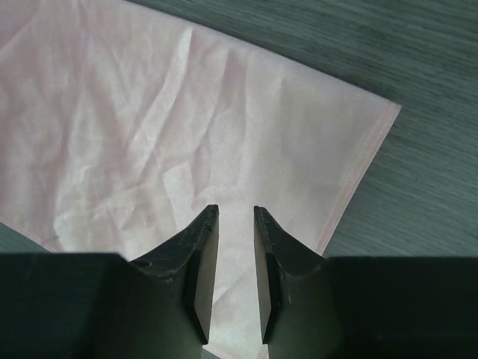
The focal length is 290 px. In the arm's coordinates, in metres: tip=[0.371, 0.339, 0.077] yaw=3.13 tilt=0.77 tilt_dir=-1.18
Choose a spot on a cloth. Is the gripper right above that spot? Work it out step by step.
Cloth: pixel (143, 116)
Where the gripper would land: (265, 191)
Offset right in the picture ≈ -0.097 m
Offset up in the picture ≈ 0.051 m
Picture right, in the arm's axes = (cos(yaw), sin(yaw)) = (cos(3.13), sin(3.13)) = (-1.000, 0.012)
Picture up, in the arm's axes = (-sin(yaw), cos(yaw)) = (-0.012, -1.000)
Move = offset right × picture right + offset up × picture up = -0.097 × (-1.000, 0.012) + 0.051 × (-0.012, -1.000) = (0.096, -0.052) m
Goal = tip + move = (0.371, 0.339) + (0.096, -0.052) = (0.467, 0.287) m
Length of the move = √(0.096² + (-0.052)²) = 0.109 m
Lined up (within 0.02 m)? 0.109 ≥ 0.02, so no
